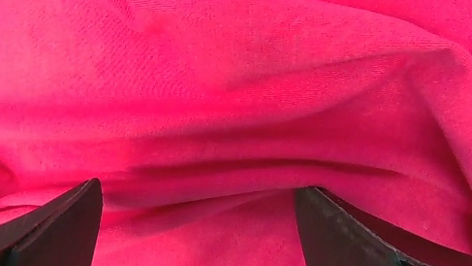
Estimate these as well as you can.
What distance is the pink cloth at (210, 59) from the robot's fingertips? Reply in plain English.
50 millimeters.
